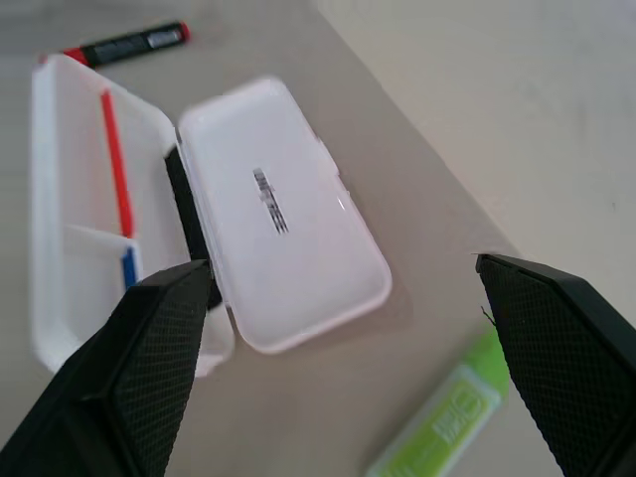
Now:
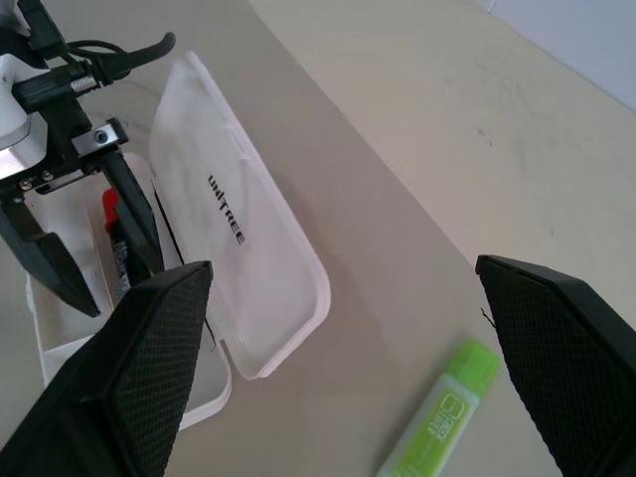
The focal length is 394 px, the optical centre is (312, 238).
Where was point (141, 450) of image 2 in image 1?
on the gripper
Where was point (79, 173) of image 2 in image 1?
moved
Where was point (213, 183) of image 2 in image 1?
moved
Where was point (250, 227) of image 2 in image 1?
moved
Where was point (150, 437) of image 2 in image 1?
on the gripper
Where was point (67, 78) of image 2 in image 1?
moved
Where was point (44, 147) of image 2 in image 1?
moved
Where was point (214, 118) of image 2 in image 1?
moved
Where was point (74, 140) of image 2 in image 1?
moved
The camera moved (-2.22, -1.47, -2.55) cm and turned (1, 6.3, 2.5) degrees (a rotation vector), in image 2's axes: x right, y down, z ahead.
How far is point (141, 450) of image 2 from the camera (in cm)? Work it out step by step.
In image 1: it moves with the camera, so can't triangulate
Estimated depth ≈ 6.2 cm
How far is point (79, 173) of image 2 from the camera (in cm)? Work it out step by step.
In image 1: it moved, so can't triangulate
Estimated depth ≈ 21.1 cm
